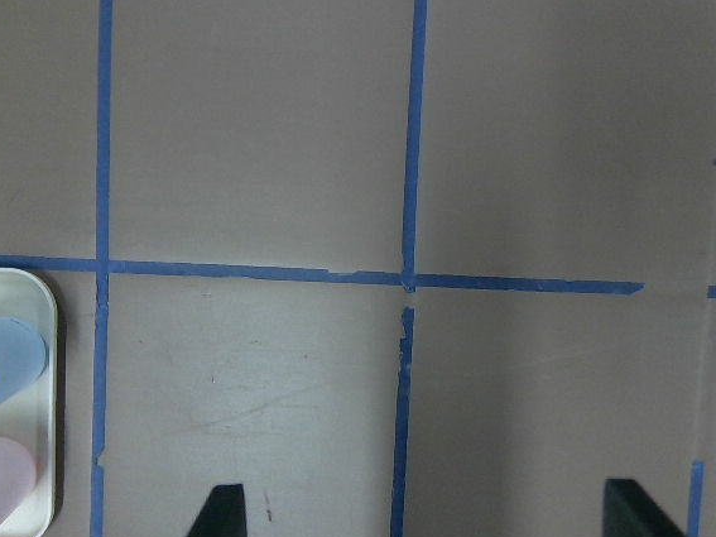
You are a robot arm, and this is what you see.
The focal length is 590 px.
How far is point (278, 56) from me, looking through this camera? 45.9 cm
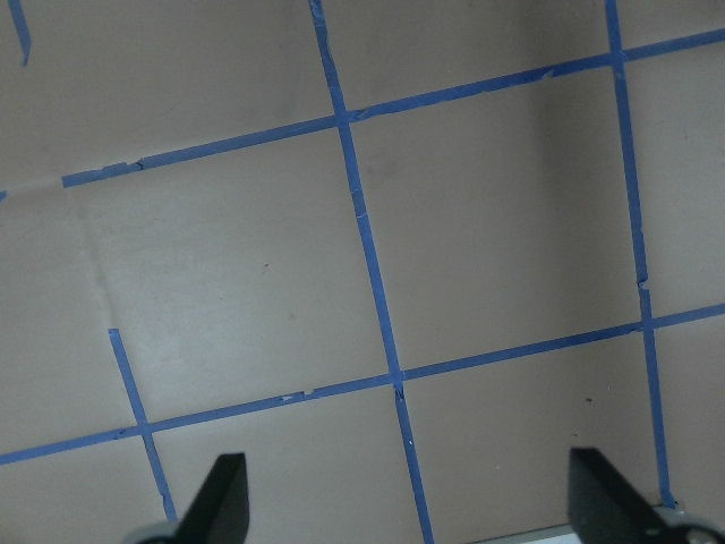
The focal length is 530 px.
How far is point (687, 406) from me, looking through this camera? 50.4 cm
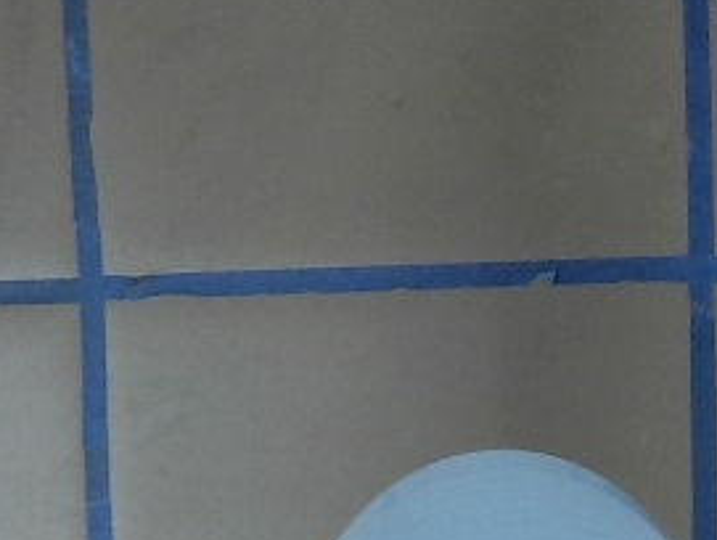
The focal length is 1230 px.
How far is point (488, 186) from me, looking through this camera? 47.0 cm
